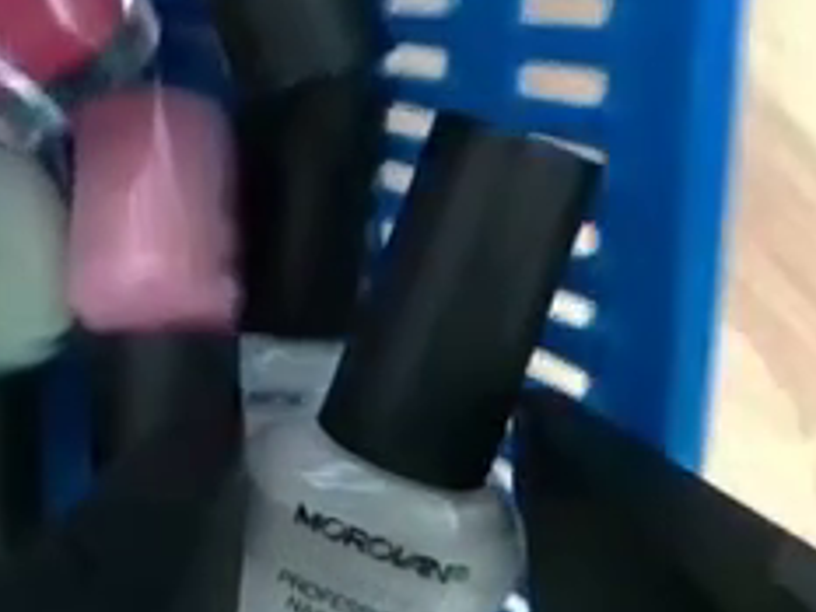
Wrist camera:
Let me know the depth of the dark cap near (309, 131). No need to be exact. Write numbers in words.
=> eleven centimetres
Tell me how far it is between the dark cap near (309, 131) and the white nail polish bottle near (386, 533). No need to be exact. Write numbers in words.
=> four centimetres
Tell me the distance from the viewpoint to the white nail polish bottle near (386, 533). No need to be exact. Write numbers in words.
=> ten centimetres
